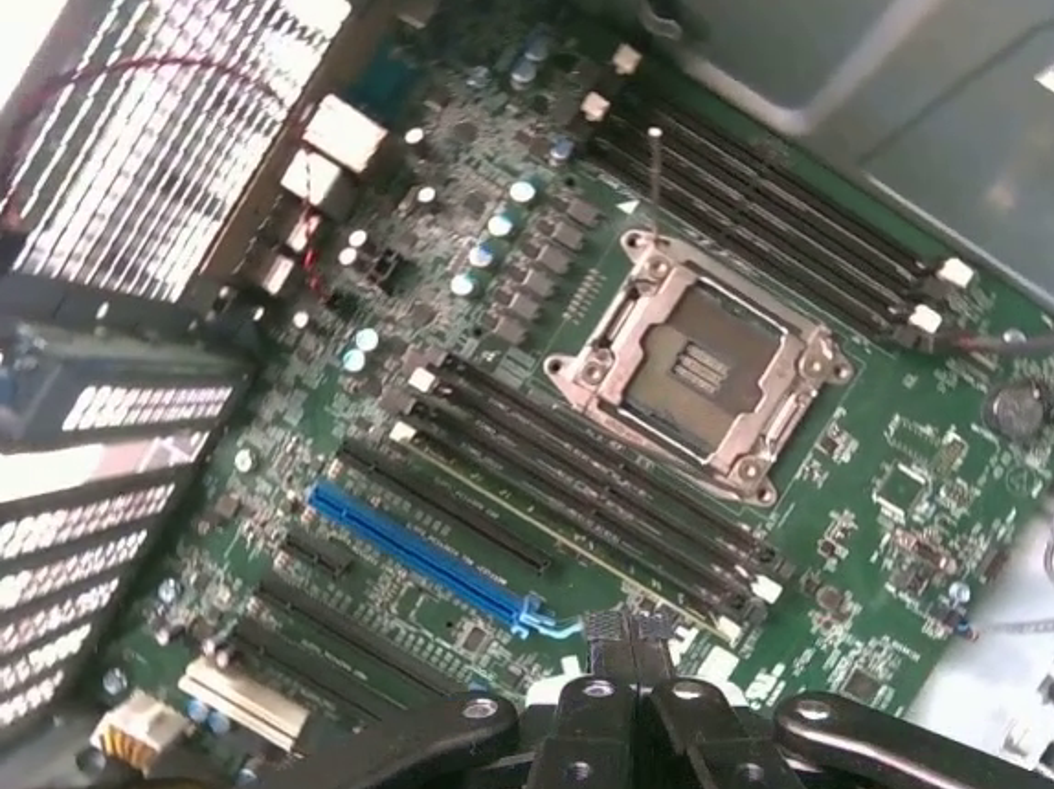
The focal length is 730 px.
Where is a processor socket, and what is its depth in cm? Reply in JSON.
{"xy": [700, 367], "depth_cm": 27.9}
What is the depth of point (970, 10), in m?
0.173
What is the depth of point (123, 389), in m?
0.197
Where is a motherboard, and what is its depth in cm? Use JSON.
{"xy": [606, 356], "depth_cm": 27.6}
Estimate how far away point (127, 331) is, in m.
0.214
